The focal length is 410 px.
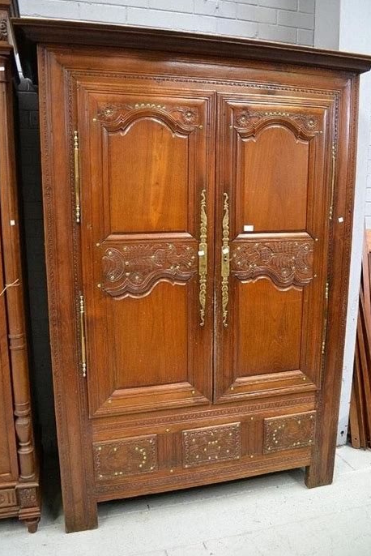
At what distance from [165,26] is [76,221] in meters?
1.29

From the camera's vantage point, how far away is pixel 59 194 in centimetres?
156

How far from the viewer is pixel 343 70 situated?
1786 millimetres

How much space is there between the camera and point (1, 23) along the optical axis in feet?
4.79

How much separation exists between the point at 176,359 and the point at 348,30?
187 centimetres

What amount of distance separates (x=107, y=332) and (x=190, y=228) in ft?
1.78

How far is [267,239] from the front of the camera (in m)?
1.78

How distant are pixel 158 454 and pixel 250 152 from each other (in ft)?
4.40

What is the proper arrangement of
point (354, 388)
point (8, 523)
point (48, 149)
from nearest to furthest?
1. point (48, 149)
2. point (8, 523)
3. point (354, 388)

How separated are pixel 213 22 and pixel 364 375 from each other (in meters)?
2.13

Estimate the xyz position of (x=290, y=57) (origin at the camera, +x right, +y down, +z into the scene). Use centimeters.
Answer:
(42, -89, 167)

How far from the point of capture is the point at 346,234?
6.21ft

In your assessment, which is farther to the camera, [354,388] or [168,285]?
[354,388]

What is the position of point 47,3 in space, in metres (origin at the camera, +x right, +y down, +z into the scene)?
(-0.67, -1.33, 2.02)

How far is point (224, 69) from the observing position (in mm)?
1646

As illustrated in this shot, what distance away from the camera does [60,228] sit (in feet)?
5.19

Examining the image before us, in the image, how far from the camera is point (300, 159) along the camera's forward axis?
177 centimetres

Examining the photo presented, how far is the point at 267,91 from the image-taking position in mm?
1703

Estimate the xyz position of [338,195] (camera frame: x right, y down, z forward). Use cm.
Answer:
(68, -37, 184)

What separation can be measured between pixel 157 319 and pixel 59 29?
3.64ft

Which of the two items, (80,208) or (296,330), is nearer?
(80,208)

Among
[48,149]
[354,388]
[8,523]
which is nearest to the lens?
[48,149]

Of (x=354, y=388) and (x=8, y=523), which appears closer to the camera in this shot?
(x=8, y=523)
